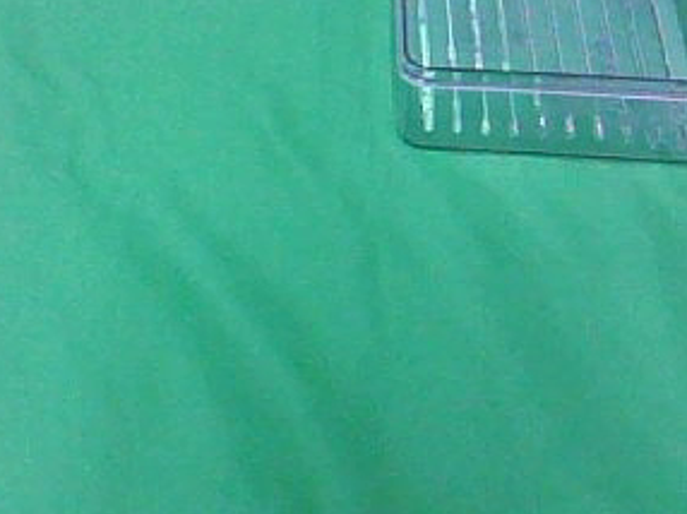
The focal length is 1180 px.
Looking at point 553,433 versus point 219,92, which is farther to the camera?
point 219,92

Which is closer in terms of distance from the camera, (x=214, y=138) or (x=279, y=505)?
(x=279, y=505)

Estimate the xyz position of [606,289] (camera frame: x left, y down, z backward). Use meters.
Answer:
(-0.092, 0.011, -0.435)

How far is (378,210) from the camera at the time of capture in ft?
1.455

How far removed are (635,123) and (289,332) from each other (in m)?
0.159

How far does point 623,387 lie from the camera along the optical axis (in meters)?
0.414

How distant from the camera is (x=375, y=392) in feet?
1.323

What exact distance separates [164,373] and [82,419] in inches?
1.20

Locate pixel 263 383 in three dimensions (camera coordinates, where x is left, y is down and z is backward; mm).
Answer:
(27, 42, -401)

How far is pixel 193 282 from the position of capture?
1.372 feet

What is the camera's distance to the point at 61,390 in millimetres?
392

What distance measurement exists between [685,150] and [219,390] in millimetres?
206

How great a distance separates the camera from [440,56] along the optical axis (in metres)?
0.488

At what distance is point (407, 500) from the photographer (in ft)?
1.263

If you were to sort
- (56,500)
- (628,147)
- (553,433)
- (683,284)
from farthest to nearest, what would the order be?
(628,147) → (683,284) → (553,433) → (56,500)

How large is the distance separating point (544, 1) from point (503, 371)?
181 millimetres

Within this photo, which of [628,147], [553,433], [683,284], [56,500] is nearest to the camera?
[56,500]

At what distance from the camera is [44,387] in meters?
0.391

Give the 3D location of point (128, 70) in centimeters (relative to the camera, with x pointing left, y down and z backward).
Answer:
(8.7, -7.5, -46.9)

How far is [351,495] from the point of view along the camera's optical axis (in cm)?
38.4

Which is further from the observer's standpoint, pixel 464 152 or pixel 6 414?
pixel 464 152

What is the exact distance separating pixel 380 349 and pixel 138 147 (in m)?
0.122
